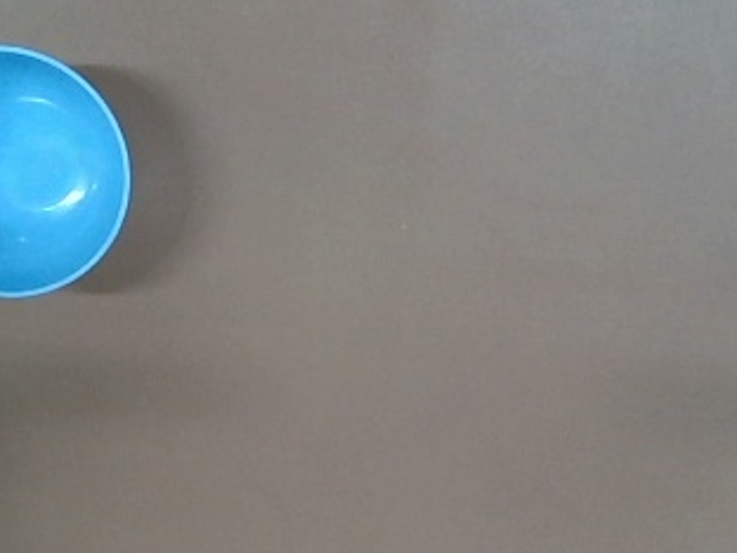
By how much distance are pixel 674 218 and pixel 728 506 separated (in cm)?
19.5

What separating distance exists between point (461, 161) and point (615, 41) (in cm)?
11.2

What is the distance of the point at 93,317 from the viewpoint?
551mm

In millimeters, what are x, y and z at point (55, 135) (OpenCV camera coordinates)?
(-180, -81, 515)

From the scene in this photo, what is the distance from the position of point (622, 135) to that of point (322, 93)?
0.589 ft

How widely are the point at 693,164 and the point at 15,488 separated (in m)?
0.464

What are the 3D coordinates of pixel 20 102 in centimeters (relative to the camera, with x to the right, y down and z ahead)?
(-19.7, -9.8, 50.7)

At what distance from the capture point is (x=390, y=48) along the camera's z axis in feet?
1.739

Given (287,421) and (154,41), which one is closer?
(154,41)

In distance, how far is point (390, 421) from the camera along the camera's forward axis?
57.7 centimetres

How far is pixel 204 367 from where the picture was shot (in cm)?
56.2

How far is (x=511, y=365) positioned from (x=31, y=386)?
0.976 ft

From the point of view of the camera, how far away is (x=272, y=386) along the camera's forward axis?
0.567 metres

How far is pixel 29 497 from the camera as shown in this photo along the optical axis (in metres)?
0.572

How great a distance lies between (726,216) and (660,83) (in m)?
0.091

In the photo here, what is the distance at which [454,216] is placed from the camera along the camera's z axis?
1.814 feet

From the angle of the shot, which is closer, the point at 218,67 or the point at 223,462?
the point at 218,67

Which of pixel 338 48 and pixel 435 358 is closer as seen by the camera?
pixel 338 48

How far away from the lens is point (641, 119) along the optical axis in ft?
1.799

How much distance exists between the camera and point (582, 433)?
23.13 inches

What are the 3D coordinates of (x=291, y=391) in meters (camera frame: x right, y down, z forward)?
(-0.048, 0.071, 0.569)
